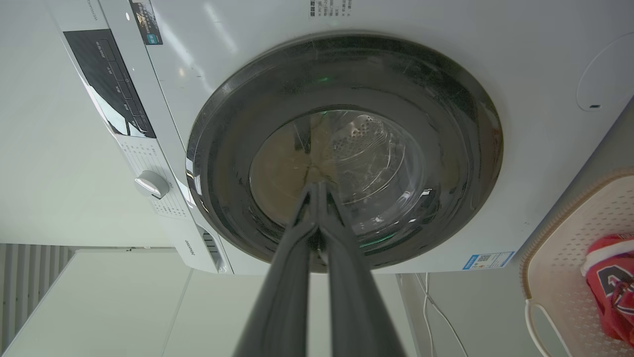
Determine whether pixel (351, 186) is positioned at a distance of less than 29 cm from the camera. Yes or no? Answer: No
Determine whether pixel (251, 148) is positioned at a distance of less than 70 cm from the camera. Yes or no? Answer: Yes
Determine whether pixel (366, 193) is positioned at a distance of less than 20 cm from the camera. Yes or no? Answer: No
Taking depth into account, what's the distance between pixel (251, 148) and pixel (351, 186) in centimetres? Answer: 23.2 cm
